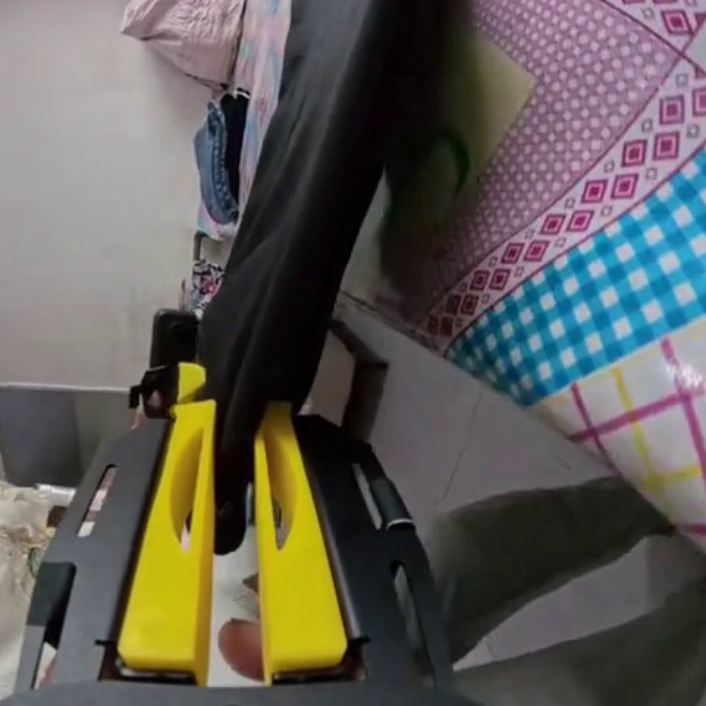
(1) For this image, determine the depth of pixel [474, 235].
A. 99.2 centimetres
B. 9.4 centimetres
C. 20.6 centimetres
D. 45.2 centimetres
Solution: C.
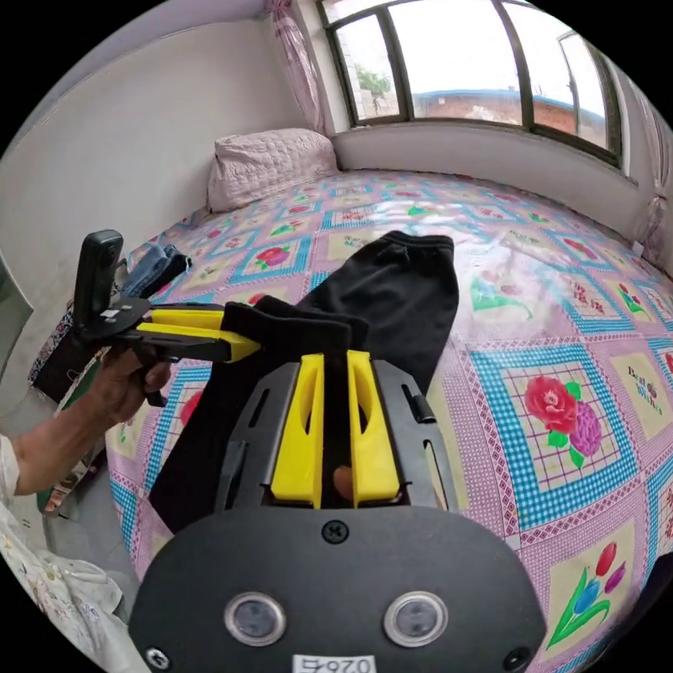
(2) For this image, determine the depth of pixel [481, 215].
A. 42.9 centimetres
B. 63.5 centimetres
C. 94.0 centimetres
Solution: B.
